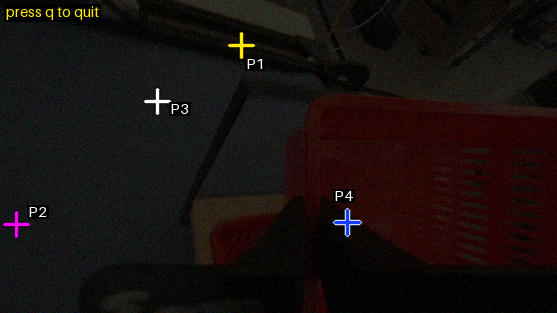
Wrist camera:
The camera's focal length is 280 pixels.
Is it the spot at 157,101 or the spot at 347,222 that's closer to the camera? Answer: The spot at 347,222.
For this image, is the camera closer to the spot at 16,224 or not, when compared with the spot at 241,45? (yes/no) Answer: Yes.
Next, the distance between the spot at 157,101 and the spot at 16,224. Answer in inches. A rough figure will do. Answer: 7 inches.
